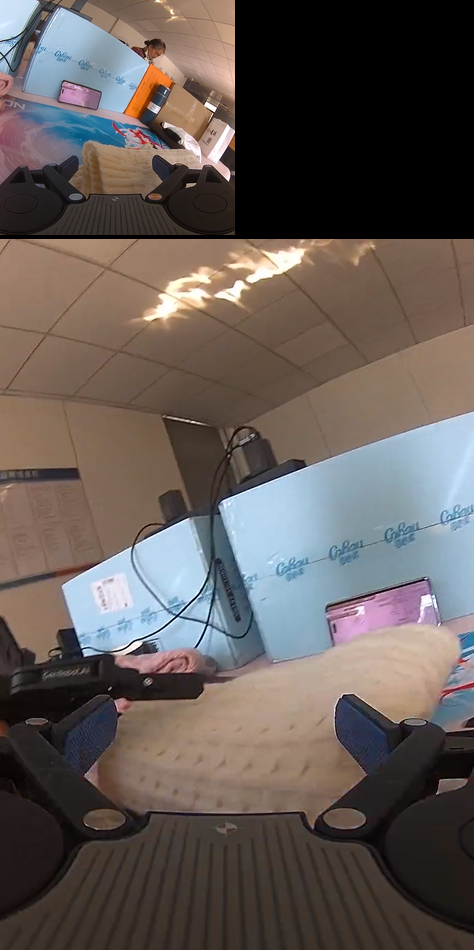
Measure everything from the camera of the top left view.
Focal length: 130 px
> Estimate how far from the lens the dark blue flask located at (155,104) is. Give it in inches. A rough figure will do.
26in.
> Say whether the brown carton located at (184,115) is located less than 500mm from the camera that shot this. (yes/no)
No.
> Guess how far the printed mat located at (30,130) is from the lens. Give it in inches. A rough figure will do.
Estimated at 8in.
